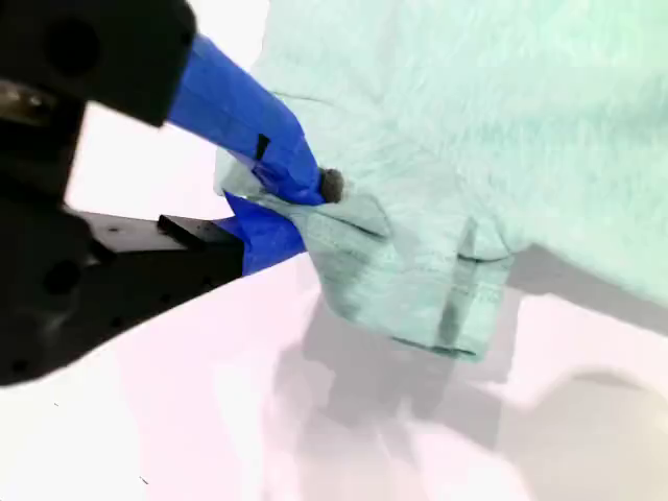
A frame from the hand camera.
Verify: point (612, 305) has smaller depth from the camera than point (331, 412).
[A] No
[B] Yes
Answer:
B
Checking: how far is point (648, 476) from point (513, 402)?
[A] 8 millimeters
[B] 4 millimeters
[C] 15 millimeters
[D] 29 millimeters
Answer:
D
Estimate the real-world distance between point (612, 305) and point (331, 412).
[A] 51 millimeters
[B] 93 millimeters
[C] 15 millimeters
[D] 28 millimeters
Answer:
B
